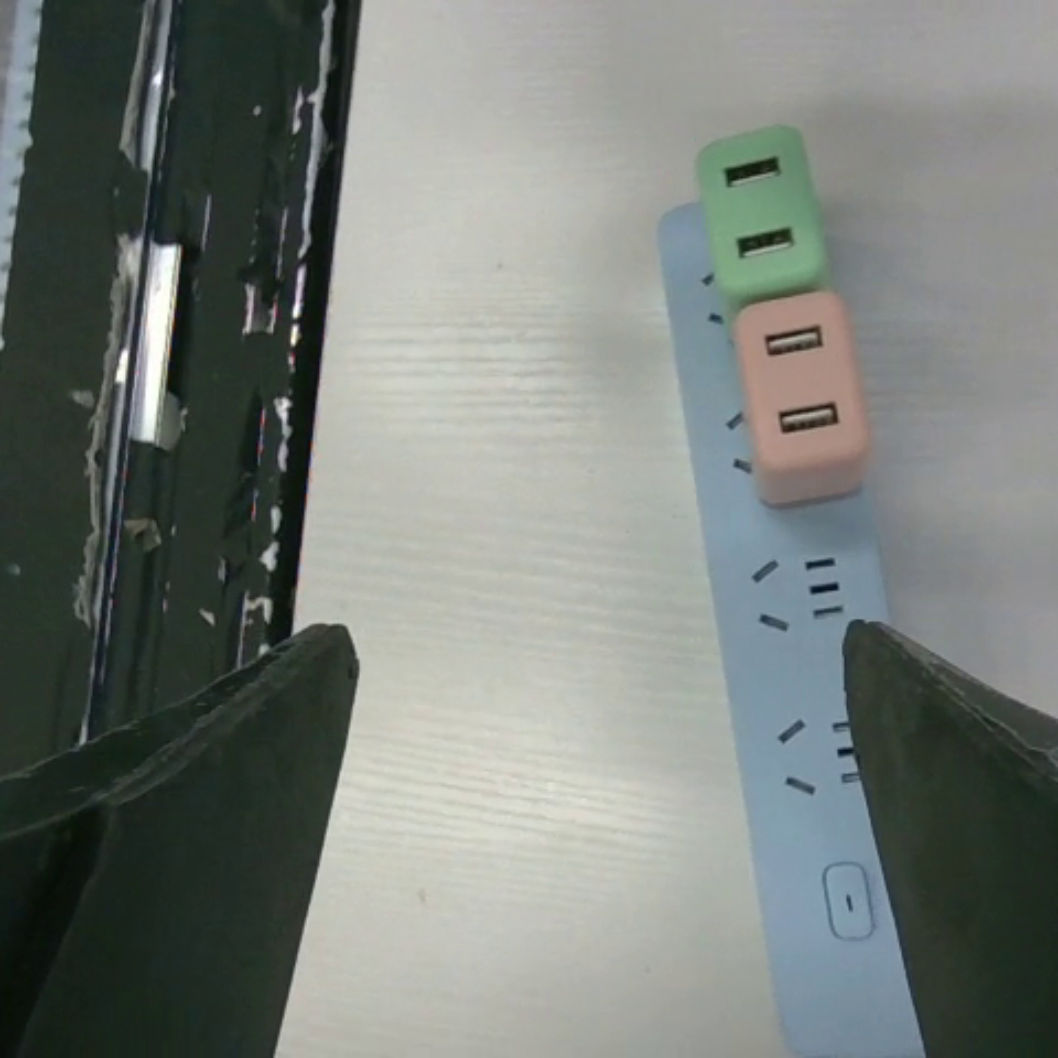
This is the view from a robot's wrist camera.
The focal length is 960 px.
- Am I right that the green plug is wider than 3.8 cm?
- no
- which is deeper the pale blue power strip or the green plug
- The pale blue power strip lies farther out.
